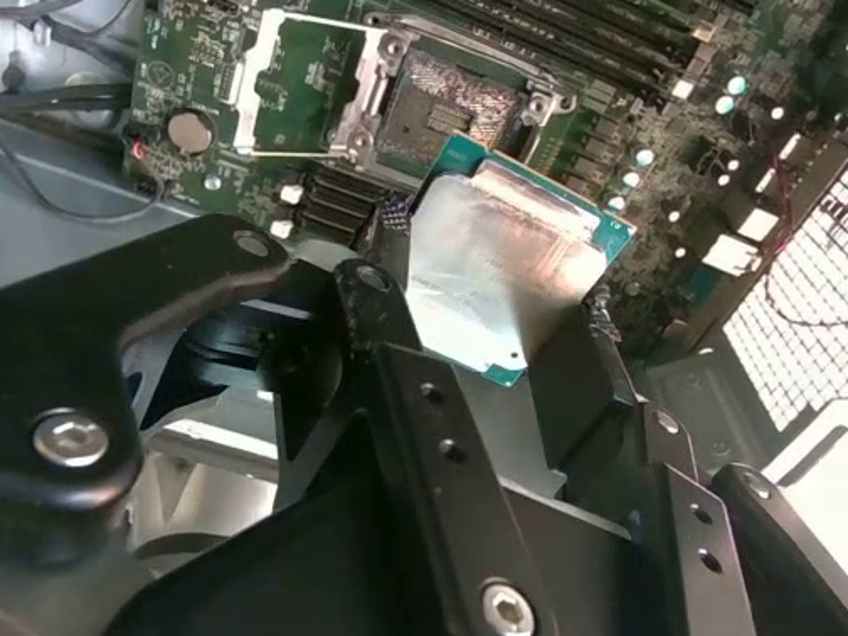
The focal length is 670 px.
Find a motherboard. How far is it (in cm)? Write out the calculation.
Pixel: (631, 56)
Endpoints: (132, 134), (795, 134)
Span in the image = 795 - 132 = 663 px
Physical span: about 30.8 cm
Depth = focal length * physical span / span in the image = 670 * 30.8 / 663 = 31.1 cm
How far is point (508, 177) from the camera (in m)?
0.136
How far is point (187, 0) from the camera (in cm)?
28.8
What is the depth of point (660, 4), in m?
0.257
